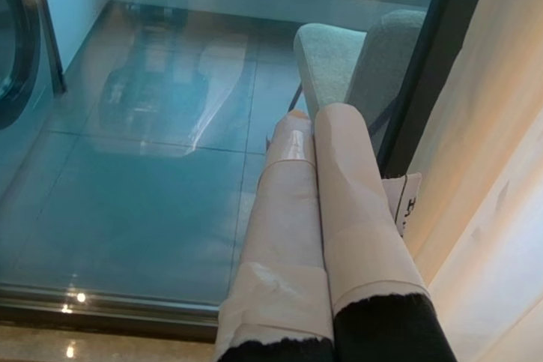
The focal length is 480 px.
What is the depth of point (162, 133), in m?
0.828
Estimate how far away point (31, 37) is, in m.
0.718
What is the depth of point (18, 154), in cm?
87.3
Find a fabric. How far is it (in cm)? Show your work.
Pixel: (326, 43)
Edge pixels: (297, 62), (351, 80)
Span in pixels = √((351 − 297)² + (80 − 62)²) = 57 px
Actual span ≈ 8.6 cm
Depth = focal length × actual span ÷ span in pixels = 480 × 8.6 ÷ 57 = 72.4 cm
